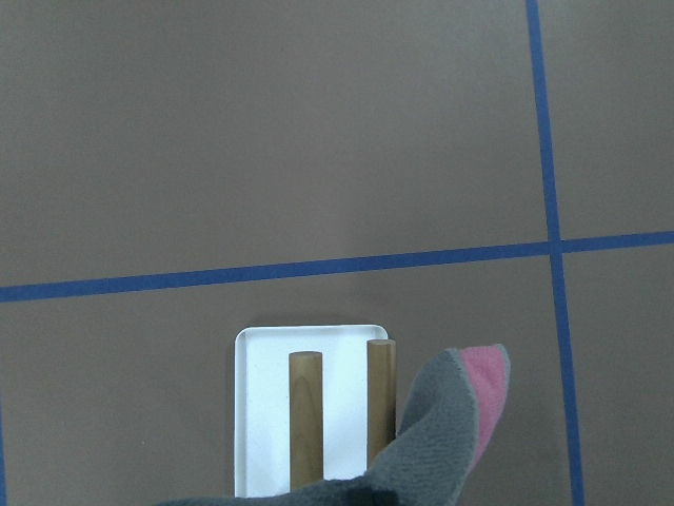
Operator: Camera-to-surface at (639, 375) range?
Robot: 38.3 cm.
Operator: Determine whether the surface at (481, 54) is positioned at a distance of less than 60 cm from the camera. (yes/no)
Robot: Yes.
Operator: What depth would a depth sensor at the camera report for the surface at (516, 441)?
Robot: 36.5 cm.
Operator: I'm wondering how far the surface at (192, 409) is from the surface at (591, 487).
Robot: 30.4 cm.
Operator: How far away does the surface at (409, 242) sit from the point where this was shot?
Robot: 35.8 cm.
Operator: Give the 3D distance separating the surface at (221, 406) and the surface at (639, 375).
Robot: 32.0 cm.
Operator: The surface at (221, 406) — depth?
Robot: 33.4 cm.
